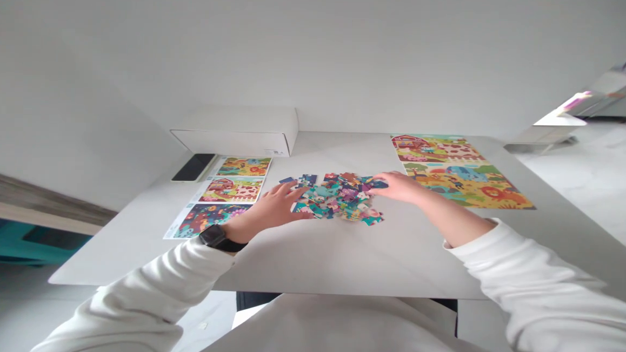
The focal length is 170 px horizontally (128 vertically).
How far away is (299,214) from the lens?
1.273ft

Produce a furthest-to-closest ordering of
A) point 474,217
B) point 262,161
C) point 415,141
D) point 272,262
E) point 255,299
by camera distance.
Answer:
1. point 415,141
2. point 262,161
3. point 255,299
4. point 272,262
5. point 474,217

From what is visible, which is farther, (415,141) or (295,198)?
(415,141)

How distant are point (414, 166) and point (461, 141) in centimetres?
33.7

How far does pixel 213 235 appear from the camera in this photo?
0.293 meters

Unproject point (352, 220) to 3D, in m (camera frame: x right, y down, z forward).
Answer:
(0.098, 0.146, 0.404)

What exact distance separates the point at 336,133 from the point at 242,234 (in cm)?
62.9

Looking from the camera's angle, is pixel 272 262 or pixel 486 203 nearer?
pixel 272 262

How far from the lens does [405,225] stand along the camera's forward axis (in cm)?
39.1

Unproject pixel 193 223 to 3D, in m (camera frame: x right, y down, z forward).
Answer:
(-0.294, 0.155, 0.436)

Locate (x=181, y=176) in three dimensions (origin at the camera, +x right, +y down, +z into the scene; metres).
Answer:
(-0.408, 0.002, 0.563)

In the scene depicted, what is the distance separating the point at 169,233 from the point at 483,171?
0.959m

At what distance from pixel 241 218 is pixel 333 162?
1.252 feet

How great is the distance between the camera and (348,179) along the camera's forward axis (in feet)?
1.721

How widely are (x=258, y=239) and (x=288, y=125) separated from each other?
53.2 centimetres

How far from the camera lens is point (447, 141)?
691 millimetres

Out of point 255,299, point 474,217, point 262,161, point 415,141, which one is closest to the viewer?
point 474,217

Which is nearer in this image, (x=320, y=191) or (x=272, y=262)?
(x=272, y=262)

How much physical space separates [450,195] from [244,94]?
2.943 feet

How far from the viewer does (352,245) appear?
15.02 inches

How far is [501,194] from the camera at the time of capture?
1.543ft

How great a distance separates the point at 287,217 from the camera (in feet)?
1.202

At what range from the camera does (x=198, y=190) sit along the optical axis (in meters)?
0.529
